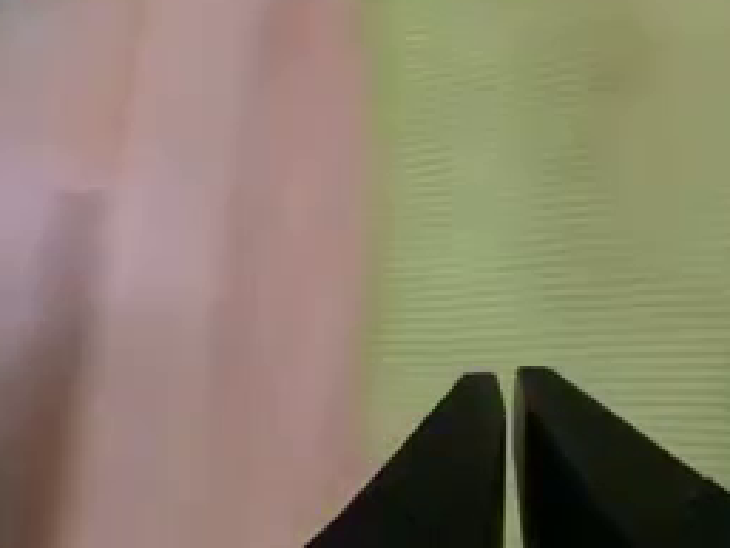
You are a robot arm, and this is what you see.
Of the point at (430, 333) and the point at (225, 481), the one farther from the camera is the point at (225, 481).
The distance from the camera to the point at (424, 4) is 19 cm.
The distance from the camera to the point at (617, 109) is 16 cm.
